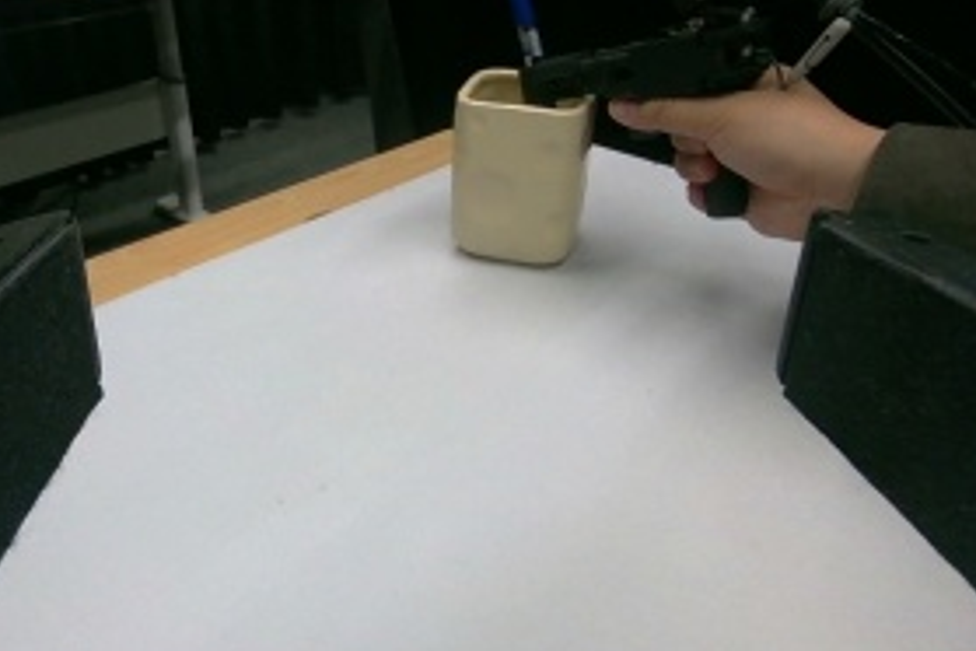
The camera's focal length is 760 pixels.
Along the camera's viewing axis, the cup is 17.9 in out.
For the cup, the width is 3.2 in.
